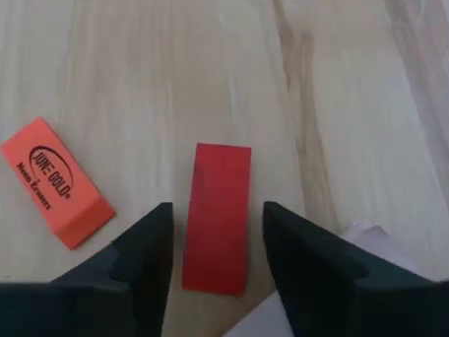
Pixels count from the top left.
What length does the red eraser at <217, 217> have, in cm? 5.0 centimeters
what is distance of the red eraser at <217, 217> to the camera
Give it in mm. 109 millimeters
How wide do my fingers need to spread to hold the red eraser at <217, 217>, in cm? 2.1 centimeters
